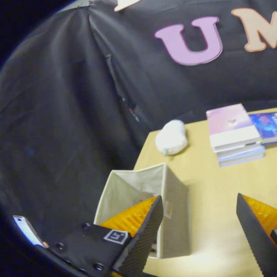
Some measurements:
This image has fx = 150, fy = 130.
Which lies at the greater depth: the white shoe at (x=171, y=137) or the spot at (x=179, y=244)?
That's the white shoe at (x=171, y=137).
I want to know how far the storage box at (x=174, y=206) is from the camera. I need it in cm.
30.5 cm.
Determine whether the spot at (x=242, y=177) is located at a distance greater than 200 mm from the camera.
yes
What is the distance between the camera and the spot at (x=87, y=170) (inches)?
The depth is 26.0 in.
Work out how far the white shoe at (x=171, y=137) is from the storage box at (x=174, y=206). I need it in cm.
Straight line: 35.2 cm.
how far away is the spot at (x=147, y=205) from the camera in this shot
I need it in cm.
12.4 cm or so.
